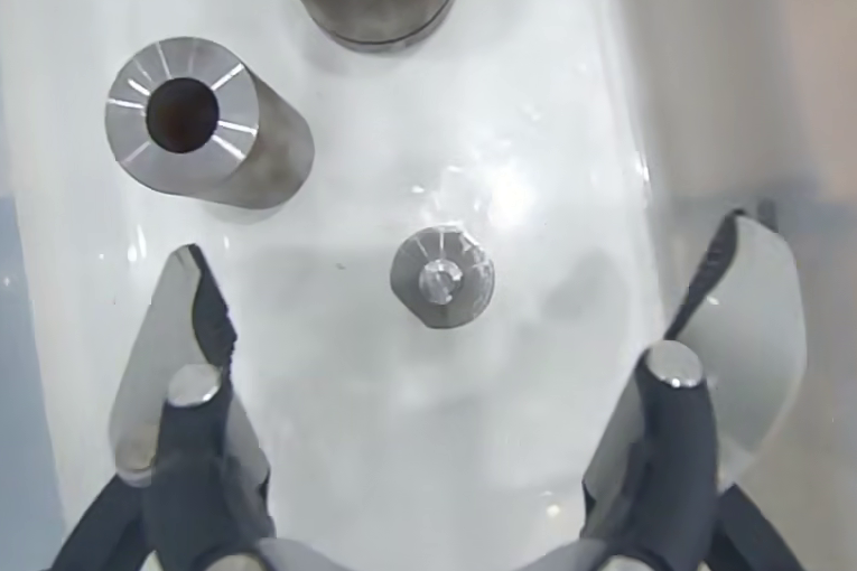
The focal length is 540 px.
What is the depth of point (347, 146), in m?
0.17
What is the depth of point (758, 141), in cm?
11.8
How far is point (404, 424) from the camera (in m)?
0.17
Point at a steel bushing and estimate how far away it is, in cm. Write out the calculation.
Position in the image: (206, 125)
Endpoints: (152, 189), (257, 77)
Apparent span = sqrt((257 - 152)**2 + (189 - 77)**2) = 154 px
Actual span ~ 3.6 cm
Distance = focal length * actual span / apparent span = 540 * 3.6 / 154 = 12.6 cm
